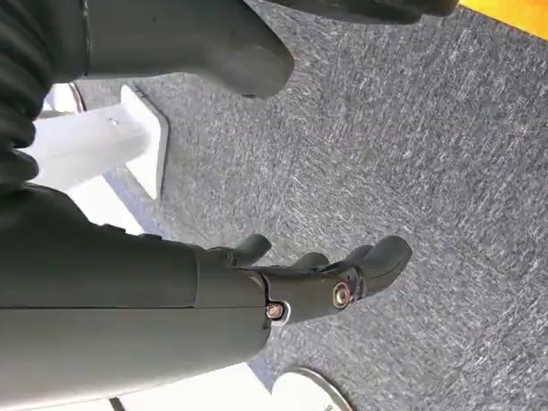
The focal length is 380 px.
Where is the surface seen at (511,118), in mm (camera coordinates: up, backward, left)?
(113, -469, -308)

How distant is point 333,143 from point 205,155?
1.409 feet

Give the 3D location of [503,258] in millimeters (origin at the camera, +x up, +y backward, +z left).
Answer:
(-77, -523, -332)

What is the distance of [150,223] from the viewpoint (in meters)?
1.358

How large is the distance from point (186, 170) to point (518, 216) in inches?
33.20

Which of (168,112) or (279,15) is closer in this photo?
(279,15)

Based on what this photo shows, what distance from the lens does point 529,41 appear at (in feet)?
1.418

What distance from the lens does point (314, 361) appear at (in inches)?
35.37

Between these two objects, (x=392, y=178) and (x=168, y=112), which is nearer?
(x=392, y=178)

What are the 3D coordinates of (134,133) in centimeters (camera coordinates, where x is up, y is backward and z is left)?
(20.6, -113.4, 39.6)

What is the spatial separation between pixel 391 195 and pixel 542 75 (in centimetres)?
27.6

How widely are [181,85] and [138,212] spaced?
56.2cm

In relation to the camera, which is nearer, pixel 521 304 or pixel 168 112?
pixel 521 304

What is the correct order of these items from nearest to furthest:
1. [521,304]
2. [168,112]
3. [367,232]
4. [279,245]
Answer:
[521,304], [367,232], [279,245], [168,112]

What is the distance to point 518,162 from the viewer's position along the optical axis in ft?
1.560

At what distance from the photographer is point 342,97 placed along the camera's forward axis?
2.160ft

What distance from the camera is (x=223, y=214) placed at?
102.0 cm

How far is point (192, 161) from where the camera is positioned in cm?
106.6

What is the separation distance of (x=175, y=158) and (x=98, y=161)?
0.652 ft

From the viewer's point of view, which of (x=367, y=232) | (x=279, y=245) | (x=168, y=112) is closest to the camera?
(x=367, y=232)

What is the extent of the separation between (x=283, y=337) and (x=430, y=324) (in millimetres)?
427

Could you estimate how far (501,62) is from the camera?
461 millimetres

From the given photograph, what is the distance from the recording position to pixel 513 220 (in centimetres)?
49.9
